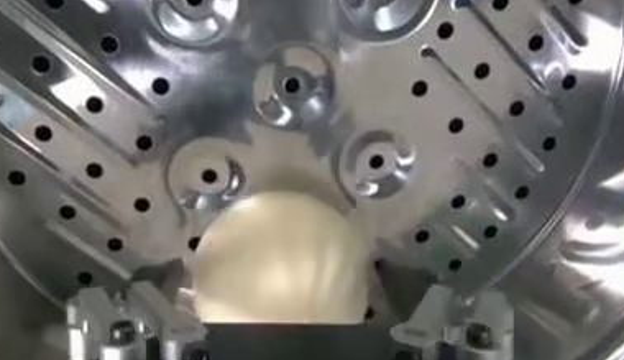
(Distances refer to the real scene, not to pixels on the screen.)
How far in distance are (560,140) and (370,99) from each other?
89mm

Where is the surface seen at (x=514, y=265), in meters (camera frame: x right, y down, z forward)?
(0.094, 0.039, 0.266)

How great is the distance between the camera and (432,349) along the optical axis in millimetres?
157

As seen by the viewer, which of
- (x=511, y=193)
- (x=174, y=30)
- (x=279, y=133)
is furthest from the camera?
(x=511, y=193)

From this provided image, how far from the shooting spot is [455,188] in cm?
24.8

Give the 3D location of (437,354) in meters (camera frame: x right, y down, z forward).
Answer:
(0.035, 0.048, 0.158)

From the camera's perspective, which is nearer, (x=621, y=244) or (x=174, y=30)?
(x=174, y=30)

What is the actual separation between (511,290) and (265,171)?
12.7cm

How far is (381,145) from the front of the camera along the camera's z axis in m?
0.233

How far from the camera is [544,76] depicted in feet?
0.766

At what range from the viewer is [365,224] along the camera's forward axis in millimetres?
247

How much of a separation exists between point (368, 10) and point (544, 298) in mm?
143

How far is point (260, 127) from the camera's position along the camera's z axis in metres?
0.220

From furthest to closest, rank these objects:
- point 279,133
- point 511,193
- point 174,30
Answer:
point 511,193 → point 279,133 → point 174,30

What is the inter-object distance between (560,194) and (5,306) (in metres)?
0.245

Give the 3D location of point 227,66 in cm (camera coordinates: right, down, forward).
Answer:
(-3.4, -4.5, 20.7)

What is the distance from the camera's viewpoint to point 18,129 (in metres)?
0.202

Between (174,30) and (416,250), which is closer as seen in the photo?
(174,30)

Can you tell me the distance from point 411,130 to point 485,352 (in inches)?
4.12

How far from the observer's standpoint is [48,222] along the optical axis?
221 mm

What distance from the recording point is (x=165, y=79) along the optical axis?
0.205m

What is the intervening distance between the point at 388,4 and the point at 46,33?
5.15 inches
